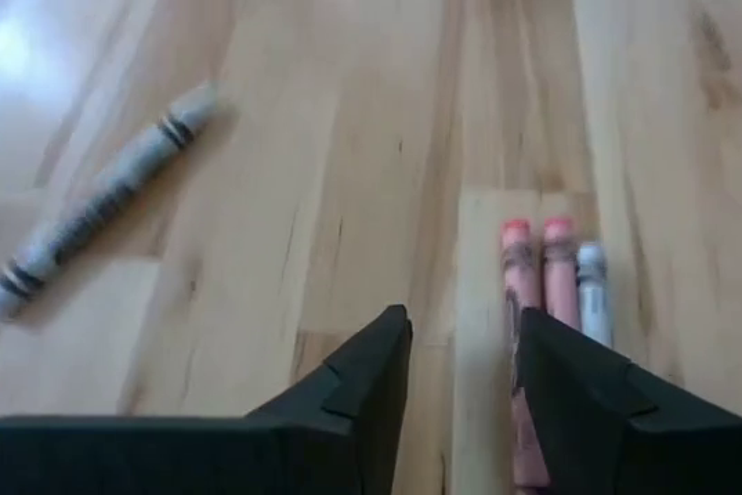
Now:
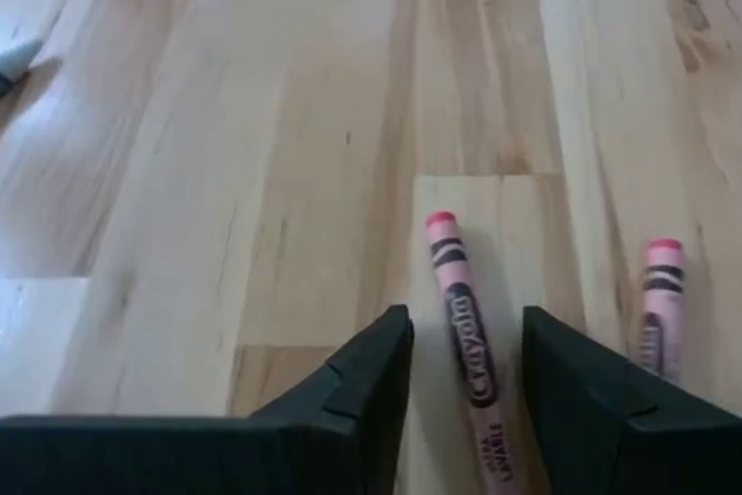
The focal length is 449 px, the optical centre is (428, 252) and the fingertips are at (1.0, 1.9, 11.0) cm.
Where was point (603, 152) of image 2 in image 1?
[630, 175]
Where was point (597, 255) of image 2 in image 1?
[623, 269]
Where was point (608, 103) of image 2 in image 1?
[637, 131]
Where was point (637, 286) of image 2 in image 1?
[658, 299]
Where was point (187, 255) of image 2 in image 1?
[251, 247]
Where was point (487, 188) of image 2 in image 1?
[526, 202]
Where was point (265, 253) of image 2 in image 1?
[324, 250]
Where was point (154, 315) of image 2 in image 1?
[221, 300]
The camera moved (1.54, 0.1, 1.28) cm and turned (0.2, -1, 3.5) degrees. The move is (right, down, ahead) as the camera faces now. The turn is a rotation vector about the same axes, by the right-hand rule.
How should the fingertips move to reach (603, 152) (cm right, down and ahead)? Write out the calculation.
Match in image 1: (630, 175)
Lens distortion: small
Corrected for the turn = (630, 175) rotated by (-0.2, 1, -3.5) degrees = (634, 163)
Disparity in x = 634 - 603 = 31 px
Pixels from centre = 634 - 428 = 206 px
Depth = (focal length · move right - pixels from centre · move ahead) / disparity = (449 · 1.54 - 206 · 1.28) / 31 = (691.46 - 263.68) / 31 = 427.78 / 31 = 13.8 cm
Right of the camera = (x - centre x) · depth / focal length = (603 - 428) · 13.8 / 449 = 5.4 cm
Down from the camera = (y - centre y) · depth / focal length = (152 - 252) · 13.8 / 449 = -3.1 cm
Offset = (right, down, depth) - fingertips = (5.4, -3.1, 13.8) - (1.0, 1.9, 11.0) = (4.4, -5.0, 2.8) cm
Between the fingers? no
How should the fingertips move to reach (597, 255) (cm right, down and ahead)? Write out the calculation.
Match in image 1: (623, 269)
Lens distortion: small
Corrected for the turn = (623, 269) rotated by (-0.2, 1, -3.5) degrees = (633, 258)
Disparity in x = 633 - 597 = 36 px
Pixels from centre = 633 - 428 = 205 px
Depth = (focal length · move right - pixels from centre · move ahead) / disparity = (449 · 1.54 - 205 · 1.28) / 36 = (691.46 - 262.4) / 36 = 429.06 / 36 = 11.9 cm
Right of the camera = (x - centre x) · depth / focal length = (597 - 428) · 11.9 / 449 = 4.5 cm
Down from the camera = (y - centre y) · depth / focal length = (255 - 252) · 11.9 / 449 = 0.1 cm
Offset = (right, down, depth) - fingertips = (4.5, 0.1, 11.9) - (1.0, 1.9, 11.0) = (3.5, -1.8, 0.9) cm
Between the fingers? no
